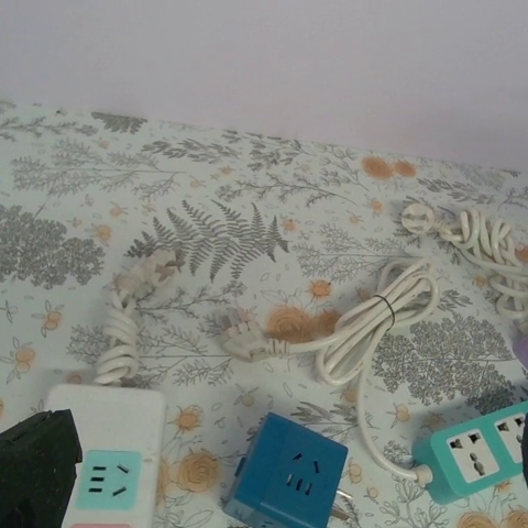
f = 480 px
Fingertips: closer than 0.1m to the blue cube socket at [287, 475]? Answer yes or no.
no
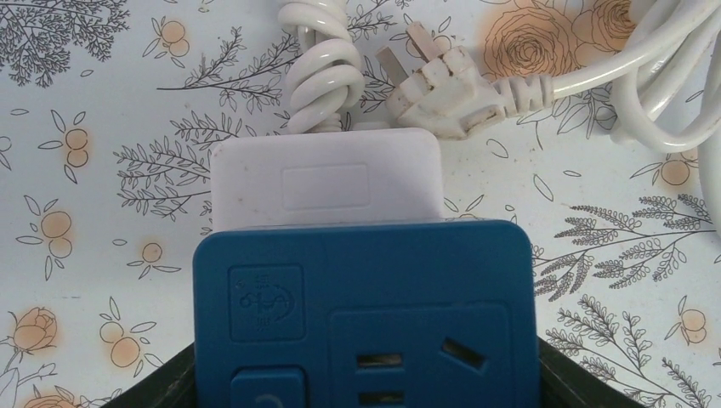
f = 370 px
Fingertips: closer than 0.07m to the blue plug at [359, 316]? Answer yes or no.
yes
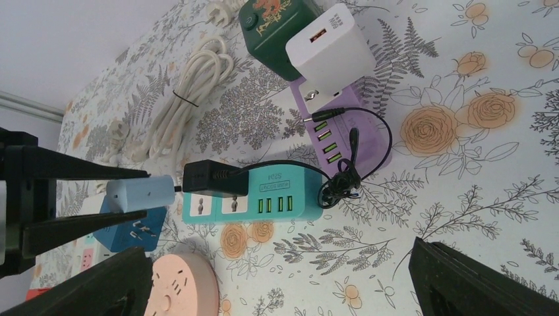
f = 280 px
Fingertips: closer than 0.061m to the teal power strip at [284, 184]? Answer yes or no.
no
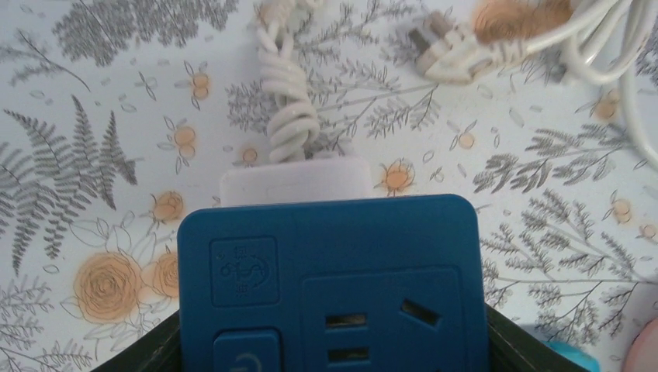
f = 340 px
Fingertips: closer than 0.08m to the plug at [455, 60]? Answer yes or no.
no
